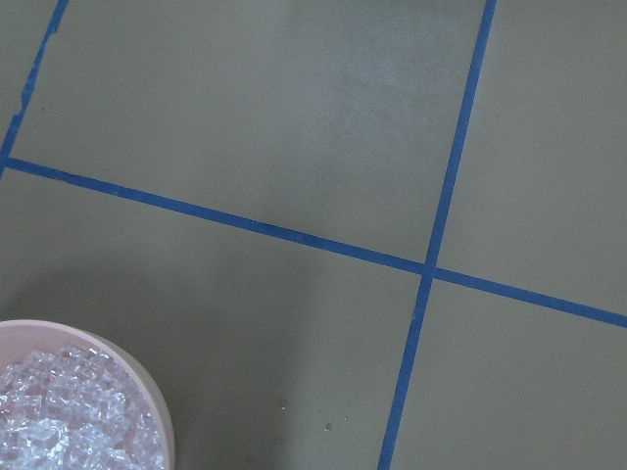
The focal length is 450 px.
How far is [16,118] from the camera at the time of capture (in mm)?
424

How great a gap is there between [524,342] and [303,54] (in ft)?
1.092

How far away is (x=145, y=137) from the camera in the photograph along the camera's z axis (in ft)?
1.383

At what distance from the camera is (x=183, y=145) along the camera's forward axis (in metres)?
0.421

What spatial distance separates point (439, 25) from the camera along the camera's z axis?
17.34 inches

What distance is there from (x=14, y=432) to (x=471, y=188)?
0.424m

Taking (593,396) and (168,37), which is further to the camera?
(168,37)

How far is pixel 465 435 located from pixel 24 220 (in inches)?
17.01

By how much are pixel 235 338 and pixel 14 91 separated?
0.314 meters

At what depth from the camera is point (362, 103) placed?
42.8 cm

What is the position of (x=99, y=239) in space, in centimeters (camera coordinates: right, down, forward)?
(-19.4, 0.5, 40.7)

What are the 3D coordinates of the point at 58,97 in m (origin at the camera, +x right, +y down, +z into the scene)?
(-0.242, -0.129, 0.427)

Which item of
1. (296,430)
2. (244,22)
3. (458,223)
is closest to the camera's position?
(296,430)

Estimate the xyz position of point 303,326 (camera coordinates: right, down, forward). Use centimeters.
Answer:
(-1.0, 8.2, 39.7)

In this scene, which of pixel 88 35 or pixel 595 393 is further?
pixel 88 35

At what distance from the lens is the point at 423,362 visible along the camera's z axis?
1.289ft

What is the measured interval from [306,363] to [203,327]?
95mm

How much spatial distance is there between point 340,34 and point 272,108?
9.9 cm

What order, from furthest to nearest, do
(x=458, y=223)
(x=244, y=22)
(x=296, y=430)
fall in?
(x=244, y=22)
(x=458, y=223)
(x=296, y=430)

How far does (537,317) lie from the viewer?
399 mm

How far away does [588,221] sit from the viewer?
0.412 metres

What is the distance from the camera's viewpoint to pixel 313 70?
43.3cm

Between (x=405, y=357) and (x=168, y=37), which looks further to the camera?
(x=168, y=37)
